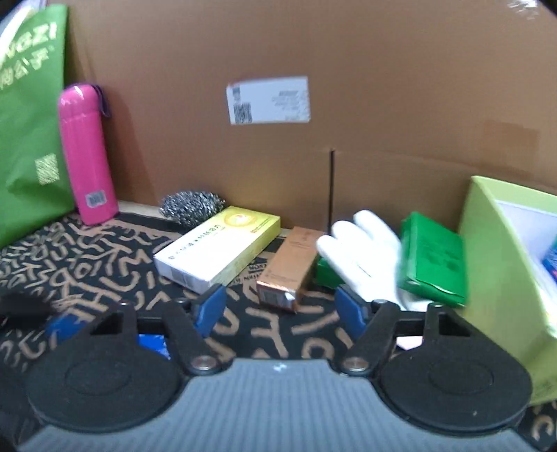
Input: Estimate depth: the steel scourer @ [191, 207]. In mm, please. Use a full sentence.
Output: The camera is separated from the steel scourer @ [191, 207] by 270 millimeters.
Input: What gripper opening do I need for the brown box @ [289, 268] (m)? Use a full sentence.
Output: The real-world width of the brown box @ [289, 268] is close to 0.033 meters.
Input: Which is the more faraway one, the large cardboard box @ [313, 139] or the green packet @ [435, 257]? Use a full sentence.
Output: Between the large cardboard box @ [313, 139] and the green packet @ [435, 257], the object deeper in the scene is the large cardboard box.
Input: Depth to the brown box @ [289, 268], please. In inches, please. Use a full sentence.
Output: The camera is separated from the brown box @ [289, 268] by 7.5 inches.
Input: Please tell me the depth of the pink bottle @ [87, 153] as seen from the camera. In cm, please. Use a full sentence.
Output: Along the camera's viewing axis, the pink bottle @ [87, 153] is 25.9 centimeters out.
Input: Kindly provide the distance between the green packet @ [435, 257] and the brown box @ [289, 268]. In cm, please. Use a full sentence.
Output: distance from the green packet @ [435, 257] to the brown box @ [289, 268] is roughly 11.0 centimeters
